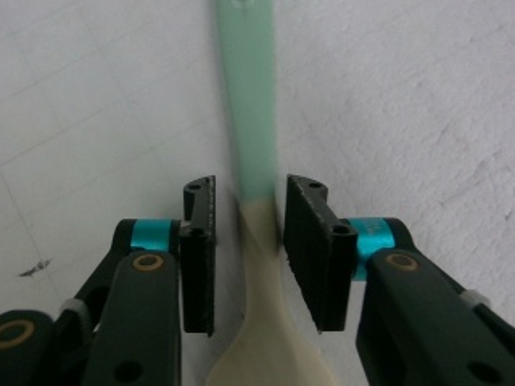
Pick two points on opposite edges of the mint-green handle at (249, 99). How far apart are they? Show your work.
Real size ~ 1.5 cm
Edges: (230, 101), (275, 98)
Size in the image = sqrt((275 - 230)**2 + (101 - 98)**2) = 45 px
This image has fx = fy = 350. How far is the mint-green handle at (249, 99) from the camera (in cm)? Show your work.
Distance = focal length * real size / size in the image = 350 * 1.5 / 45 = 11.7 cm
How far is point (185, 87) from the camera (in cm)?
11.5
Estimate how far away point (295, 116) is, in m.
0.113
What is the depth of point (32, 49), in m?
0.118
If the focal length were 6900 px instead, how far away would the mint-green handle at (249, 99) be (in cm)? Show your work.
Distance = focal length * real size / size in the image = 6900 * 1.5 / 45 = 230.0 cm
